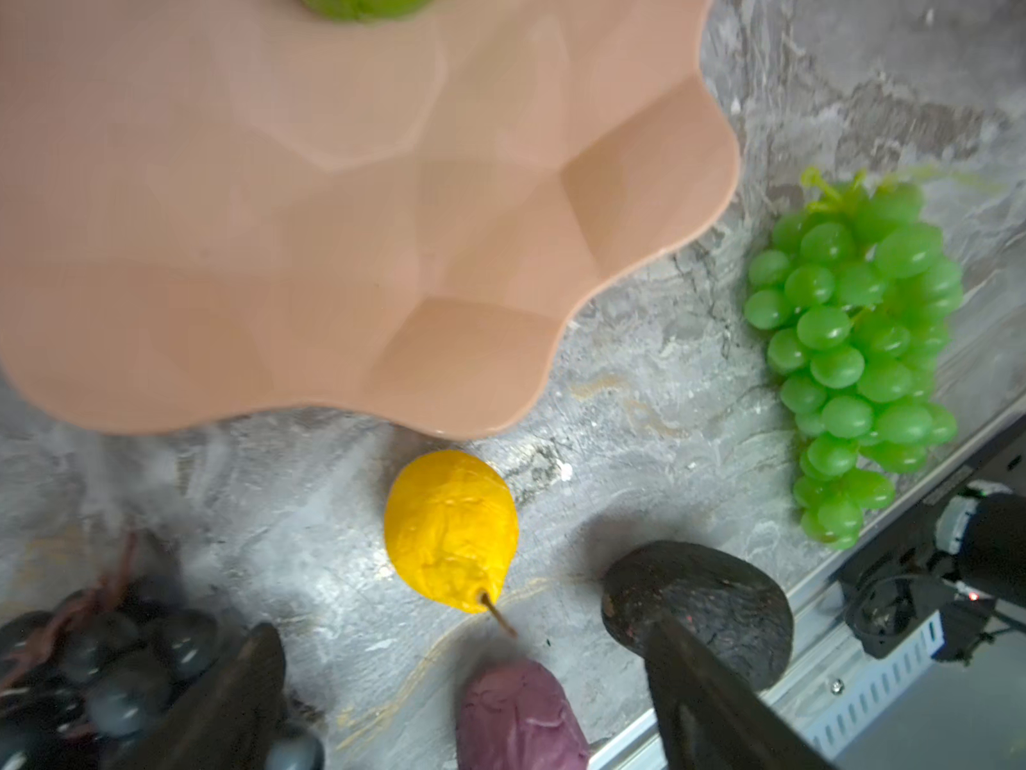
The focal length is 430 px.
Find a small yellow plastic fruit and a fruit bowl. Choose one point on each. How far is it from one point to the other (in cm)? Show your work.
Small yellow plastic fruit: at (453, 522), depth: about 14.4 cm
Fruit bowl: at (252, 206), depth: about 14.4 cm
Gap in the image plane: about 11.9 cm
Depth gap = 14.4 - 14.4 = 0.0 cm
Distance = sqrt(gap in the image plane^2 + depth gap^2) = sqrt(11.9^2 + 0.0^2) = 11.9 cm
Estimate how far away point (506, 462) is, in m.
0.20
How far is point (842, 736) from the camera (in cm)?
29.0
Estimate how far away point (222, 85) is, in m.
0.14
